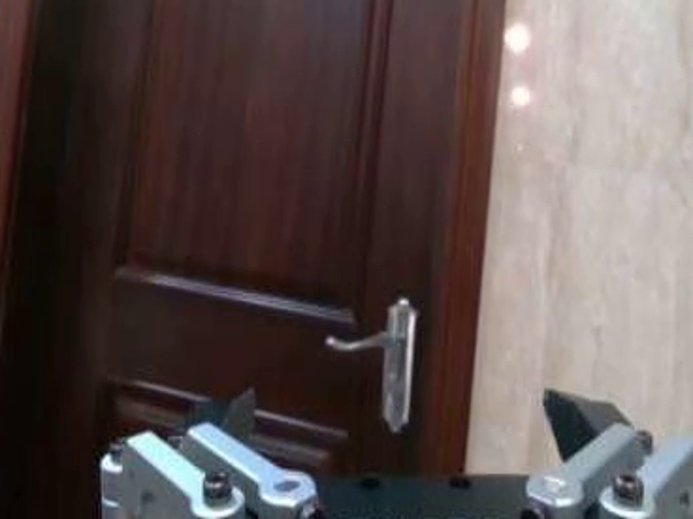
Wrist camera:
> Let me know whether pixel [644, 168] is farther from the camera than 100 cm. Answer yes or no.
no
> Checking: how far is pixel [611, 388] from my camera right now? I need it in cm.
It's 76.6 cm away.
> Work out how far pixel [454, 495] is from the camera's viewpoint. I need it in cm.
About 13.6 cm from the camera.
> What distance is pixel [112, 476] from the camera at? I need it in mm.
It's roughly 150 mm from the lens.
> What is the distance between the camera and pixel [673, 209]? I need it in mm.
The camera is 752 mm from pixel [673, 209].
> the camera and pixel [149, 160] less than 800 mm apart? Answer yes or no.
no
